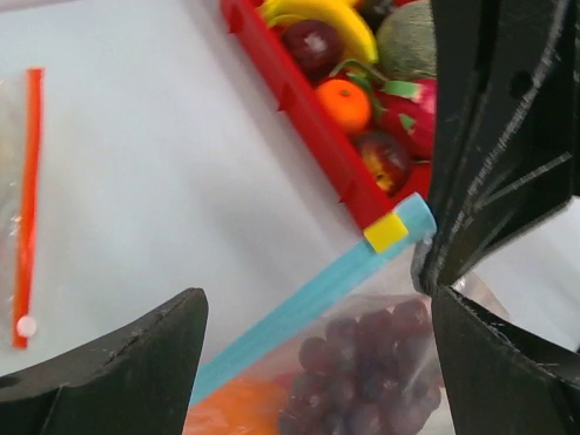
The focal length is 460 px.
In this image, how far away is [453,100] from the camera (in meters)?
0.166

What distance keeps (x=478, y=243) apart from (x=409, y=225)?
3.1cm

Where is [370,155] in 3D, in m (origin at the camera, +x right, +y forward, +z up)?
(0.086, 0.491, 0.066)

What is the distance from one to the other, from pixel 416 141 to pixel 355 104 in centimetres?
8.4

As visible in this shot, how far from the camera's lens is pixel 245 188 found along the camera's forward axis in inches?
19.89

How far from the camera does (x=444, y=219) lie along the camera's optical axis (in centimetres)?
16.5

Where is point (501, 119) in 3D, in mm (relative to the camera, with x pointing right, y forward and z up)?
(73, 154, 34)

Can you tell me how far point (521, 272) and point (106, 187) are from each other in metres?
0.479

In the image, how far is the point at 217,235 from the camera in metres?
0.465

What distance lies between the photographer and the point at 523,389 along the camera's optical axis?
8.1cm

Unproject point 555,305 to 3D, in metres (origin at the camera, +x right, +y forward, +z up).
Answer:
(0.321, 0.524, -0.106)

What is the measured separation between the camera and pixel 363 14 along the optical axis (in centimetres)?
68.9

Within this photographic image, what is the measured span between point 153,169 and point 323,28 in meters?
0.283

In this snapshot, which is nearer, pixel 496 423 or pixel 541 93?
pixel 496 423

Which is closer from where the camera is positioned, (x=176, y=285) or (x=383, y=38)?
(x=176, y=285)

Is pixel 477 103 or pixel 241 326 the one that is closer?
pixel 477 103

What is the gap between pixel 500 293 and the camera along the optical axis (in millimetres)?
514

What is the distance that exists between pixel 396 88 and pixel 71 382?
1.743 ft

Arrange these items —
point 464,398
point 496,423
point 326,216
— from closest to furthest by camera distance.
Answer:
point 496,423 < point 464,398 < point 326,216

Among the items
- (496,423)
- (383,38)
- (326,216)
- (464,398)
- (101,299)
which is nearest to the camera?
(496,423)

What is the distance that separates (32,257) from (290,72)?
32.0 centimetres

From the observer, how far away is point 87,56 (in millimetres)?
553

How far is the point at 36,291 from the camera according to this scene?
0.394m
